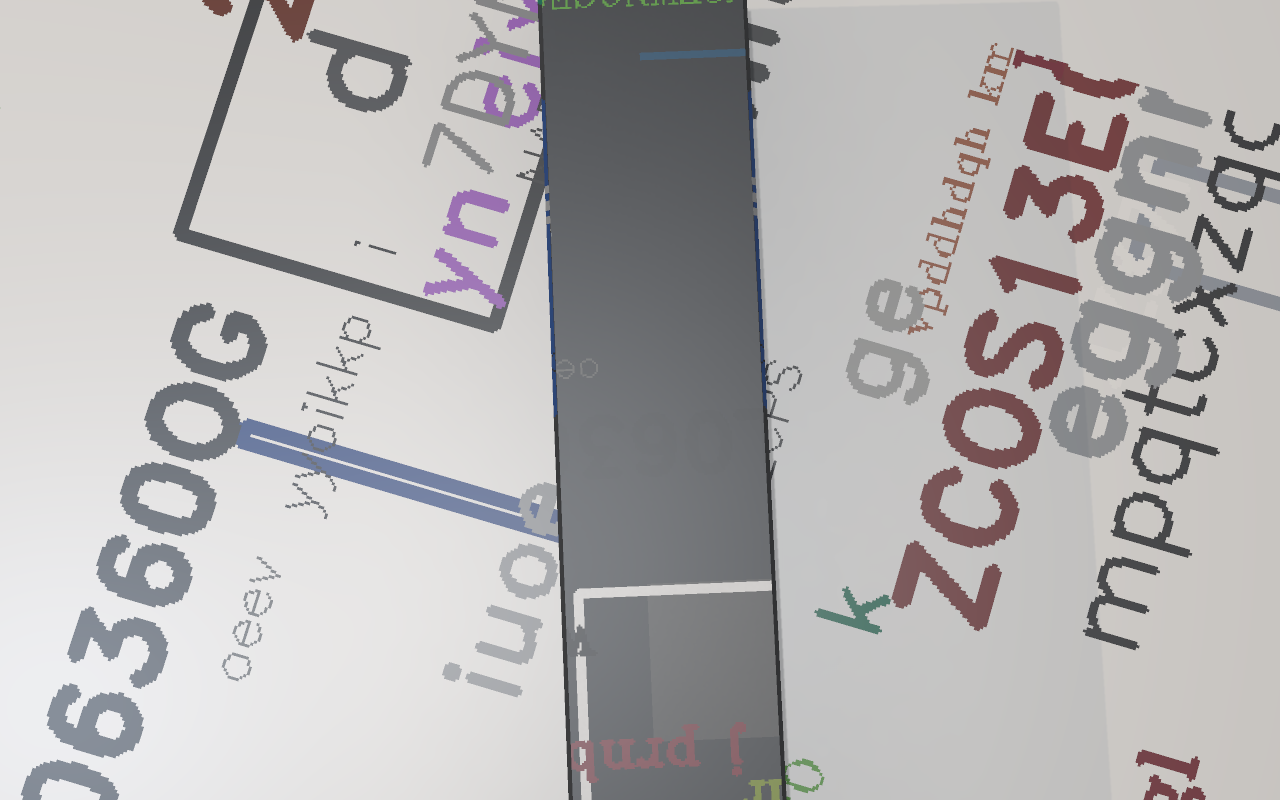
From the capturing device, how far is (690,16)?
678 millimetres

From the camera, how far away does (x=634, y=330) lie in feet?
2.187

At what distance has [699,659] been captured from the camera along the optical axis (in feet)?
2.150

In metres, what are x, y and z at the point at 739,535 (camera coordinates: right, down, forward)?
(0.018, 0.025, 0.660)

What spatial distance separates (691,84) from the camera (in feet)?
2.215

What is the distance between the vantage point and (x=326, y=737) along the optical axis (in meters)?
0.696

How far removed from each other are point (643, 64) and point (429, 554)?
105 mm

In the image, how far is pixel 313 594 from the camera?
0.701 m

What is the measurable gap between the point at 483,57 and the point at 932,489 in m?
0.124

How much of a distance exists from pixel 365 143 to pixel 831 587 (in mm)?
128

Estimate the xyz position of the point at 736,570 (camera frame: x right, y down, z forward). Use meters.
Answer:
(0.018, 0.031, 0.658)

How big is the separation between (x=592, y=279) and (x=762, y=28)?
0.082 meters

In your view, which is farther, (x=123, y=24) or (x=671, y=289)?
(x=123, y=24)

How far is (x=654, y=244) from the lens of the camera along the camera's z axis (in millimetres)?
670

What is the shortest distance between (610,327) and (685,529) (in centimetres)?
4.0

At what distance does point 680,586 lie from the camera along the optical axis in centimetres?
65.8

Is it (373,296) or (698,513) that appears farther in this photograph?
(373,296)

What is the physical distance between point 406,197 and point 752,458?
0.099m

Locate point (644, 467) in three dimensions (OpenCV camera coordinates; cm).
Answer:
(0.1, 1.2, 66.2)

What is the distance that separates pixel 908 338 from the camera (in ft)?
2.332
